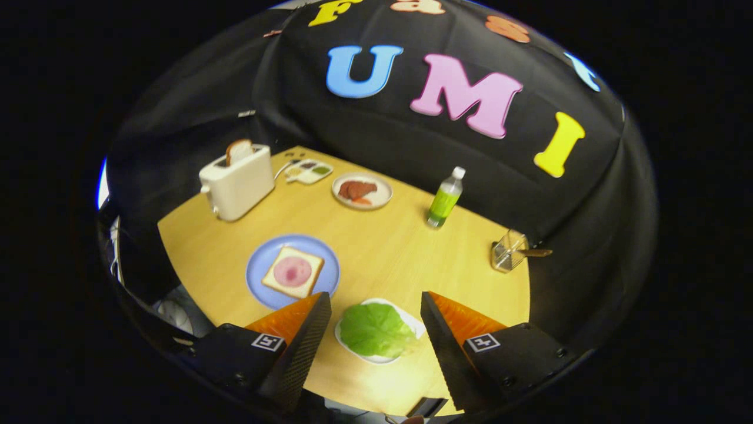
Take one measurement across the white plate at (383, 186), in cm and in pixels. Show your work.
Physical size ≈ 20.3 cm
Edges: (332, 191), (392, 191)
Size in pixels = 392 - 332 = 60 px
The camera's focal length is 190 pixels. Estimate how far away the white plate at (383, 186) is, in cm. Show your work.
Depth = focal length * physical size / size in pixels = 190 * 20.3 / 60 = 64.3 cm
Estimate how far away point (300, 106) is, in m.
0.766
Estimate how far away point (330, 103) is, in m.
0.704
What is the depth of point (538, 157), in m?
0.513
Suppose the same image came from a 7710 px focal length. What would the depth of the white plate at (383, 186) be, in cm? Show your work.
Depth = focal length * physical size / size in pixels = 7710 * 20.3 / 60 = 2608.6 cm
